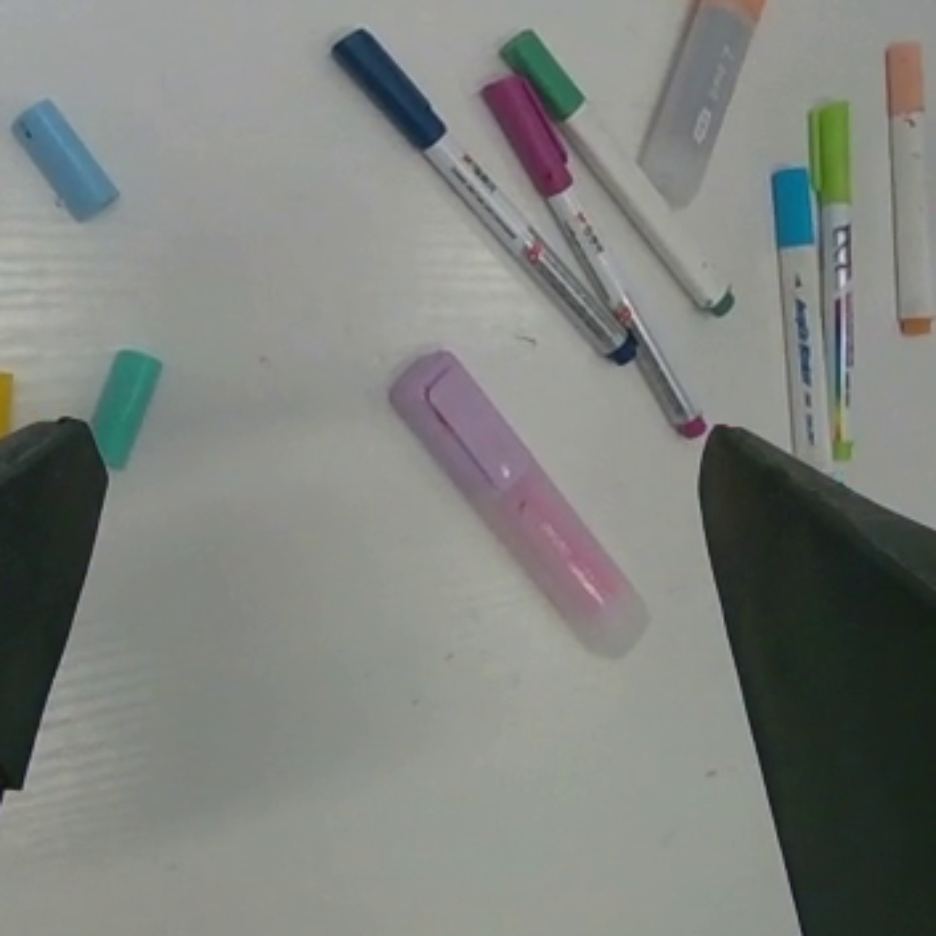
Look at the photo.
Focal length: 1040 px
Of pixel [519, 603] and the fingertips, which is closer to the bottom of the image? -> Pixel [519, 603].
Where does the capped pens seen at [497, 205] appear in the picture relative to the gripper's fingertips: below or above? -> Above.
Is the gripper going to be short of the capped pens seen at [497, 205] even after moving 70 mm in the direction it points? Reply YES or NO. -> YES.
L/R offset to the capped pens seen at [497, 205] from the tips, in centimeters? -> 2.4 cm to the right.
